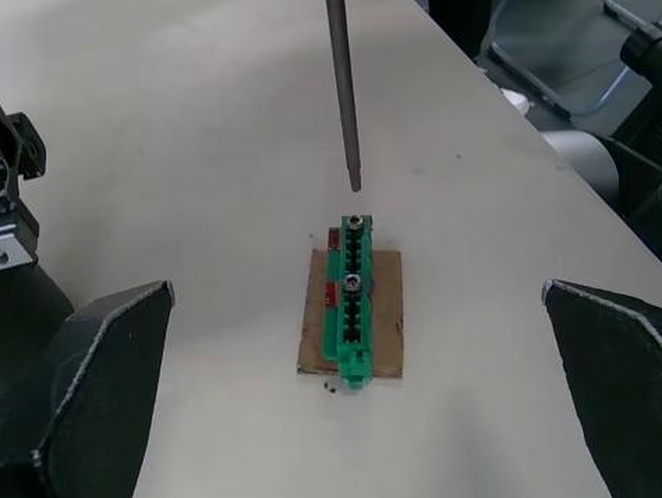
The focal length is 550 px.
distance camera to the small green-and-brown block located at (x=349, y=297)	14.4 cm
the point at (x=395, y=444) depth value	13.4 cm
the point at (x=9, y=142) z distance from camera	11.3 cm
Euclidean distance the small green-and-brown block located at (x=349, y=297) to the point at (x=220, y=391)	4.2 cm
